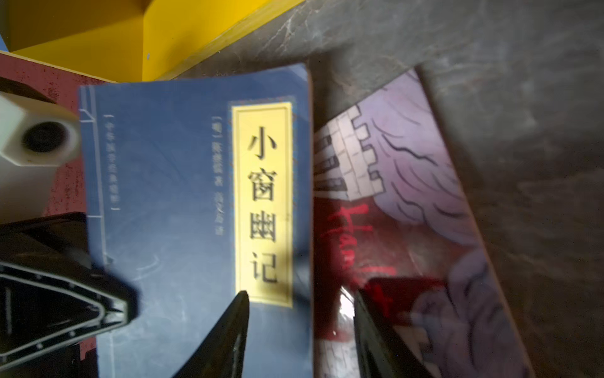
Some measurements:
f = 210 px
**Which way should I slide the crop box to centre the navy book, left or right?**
left

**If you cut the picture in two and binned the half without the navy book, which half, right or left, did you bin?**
right

